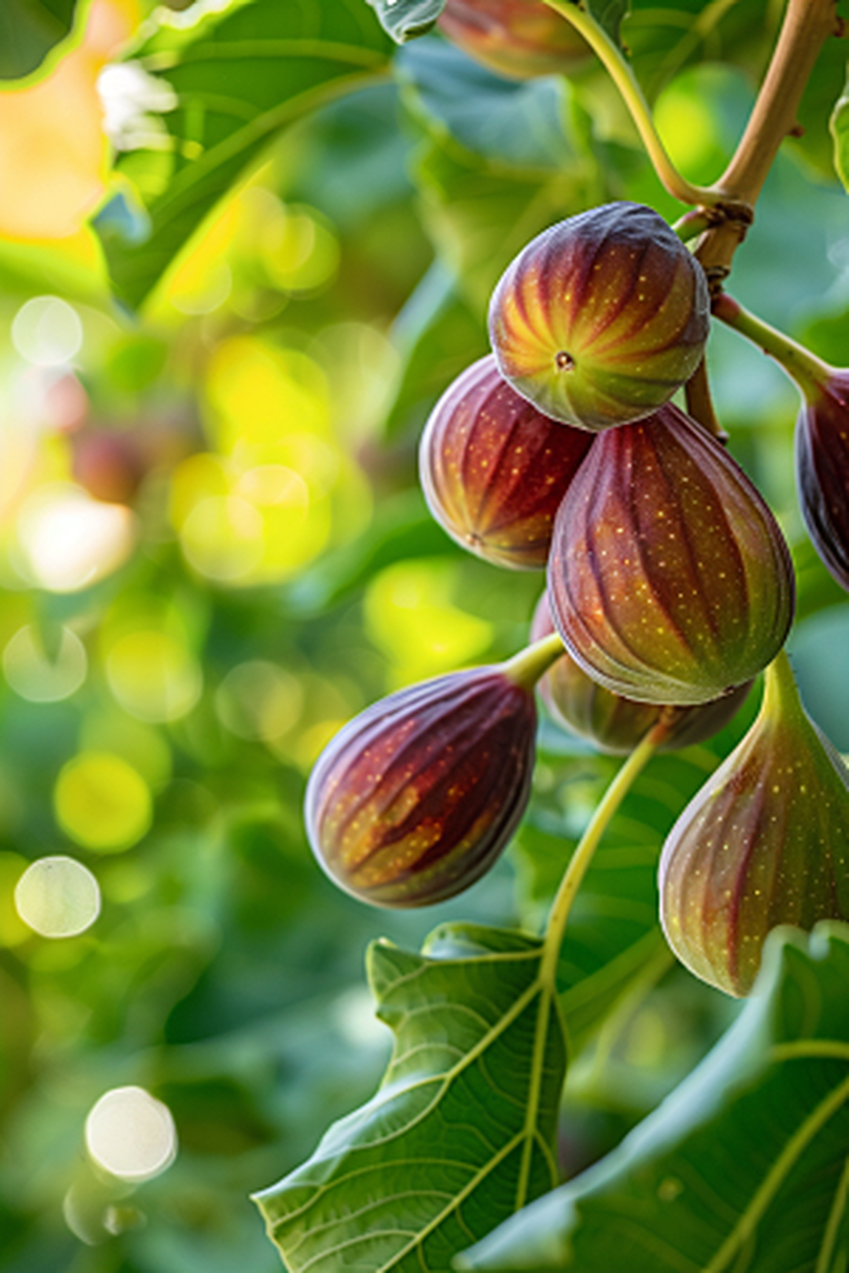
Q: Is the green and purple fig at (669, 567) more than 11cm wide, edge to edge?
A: No.
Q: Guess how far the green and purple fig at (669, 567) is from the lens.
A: 38.4cm.
